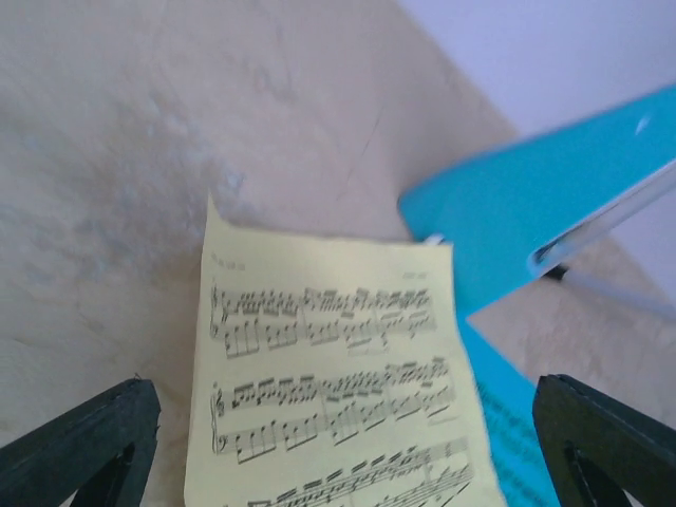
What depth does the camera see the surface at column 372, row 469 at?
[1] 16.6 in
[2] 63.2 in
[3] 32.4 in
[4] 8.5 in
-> [4]
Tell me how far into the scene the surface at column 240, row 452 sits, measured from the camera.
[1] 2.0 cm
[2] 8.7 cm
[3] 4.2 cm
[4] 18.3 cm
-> [4]
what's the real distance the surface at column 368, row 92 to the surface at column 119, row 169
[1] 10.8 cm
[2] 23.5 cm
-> [2]
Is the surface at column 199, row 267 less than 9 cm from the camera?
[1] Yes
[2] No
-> [2]
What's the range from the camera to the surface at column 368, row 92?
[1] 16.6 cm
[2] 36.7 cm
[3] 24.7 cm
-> [2]
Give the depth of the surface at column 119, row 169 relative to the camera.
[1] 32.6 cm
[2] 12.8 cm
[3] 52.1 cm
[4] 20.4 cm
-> [4]
